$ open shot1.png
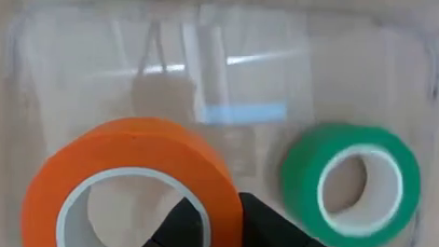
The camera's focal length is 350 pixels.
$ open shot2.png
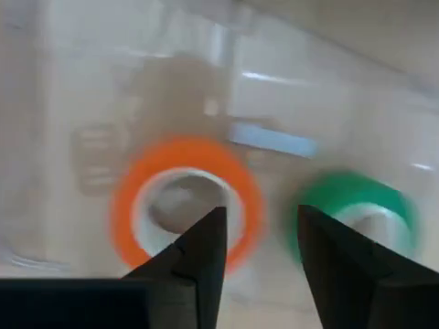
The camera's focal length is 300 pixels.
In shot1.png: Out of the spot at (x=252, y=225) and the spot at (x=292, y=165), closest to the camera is the spot at (x=252, y=225).
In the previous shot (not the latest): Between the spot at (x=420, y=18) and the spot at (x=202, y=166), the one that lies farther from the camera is the spot at (x=420, y=18).
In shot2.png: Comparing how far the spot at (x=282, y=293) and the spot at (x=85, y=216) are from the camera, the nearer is the spot at (x=85, y=216).
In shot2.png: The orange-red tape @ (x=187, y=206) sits 0.15 meters from the camera.
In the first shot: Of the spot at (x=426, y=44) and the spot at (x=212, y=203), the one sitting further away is the spot at (x=426, y=44).
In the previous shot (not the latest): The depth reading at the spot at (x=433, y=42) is 0.20 meters.
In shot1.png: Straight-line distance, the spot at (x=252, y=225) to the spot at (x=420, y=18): 0.17 meters.
